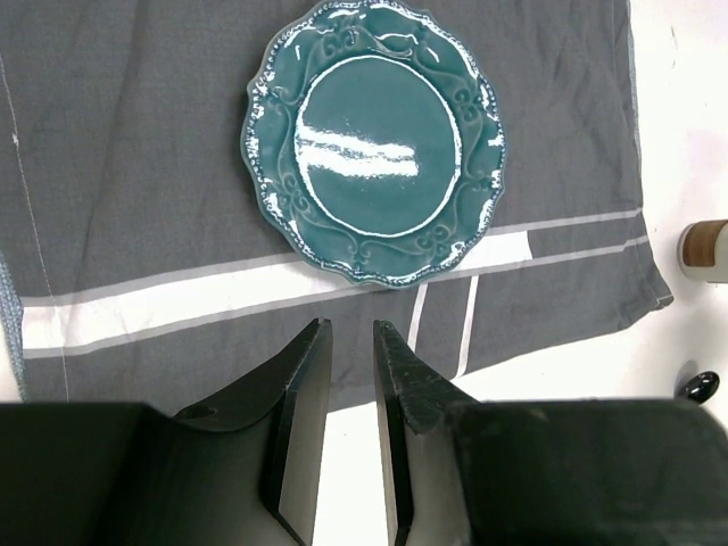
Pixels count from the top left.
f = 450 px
What is the Euclidean distance between the grey striped cloth at (125, 148) and the teal plate at (375, 142)? Answer in a sentence.
The distance from the grey striped cloth at (125, 148) to the teal plate at (375, 142) is 16.6 cm.

What is the Euclidean distance between the dark spoon at (700, 385) and the surface at (89, 18)? Answer in a sentence.
The distance from the dark spoon at (700, 385) to the surface at (89, 18) is 63.3 cm.

What is the Euclidean distance between the surface at (314, 282) and the surface at (610, 254)? Answer in a sentence.
The distance from the surface at (314, 282) to the surface at (610, 254) is 28.7 cm.

What is the Euclidean distance between the surface at (444, 516) and the surface at (253, 324)? Answer in a sentence.
The distance from the surface at (444, 516) to the surface at (253, 324) is 27.5 cm.

What is the Euclidean distance between the surface at (299, 24) and the surface at (64, 294)? Answer in a sentence.
The distance from the surface at (299, 24) to the surface at (64, 294) is 22.3 cm.

The grey striped cloth at (125, 148) closer than the teal plate at (375, 142)?
yes

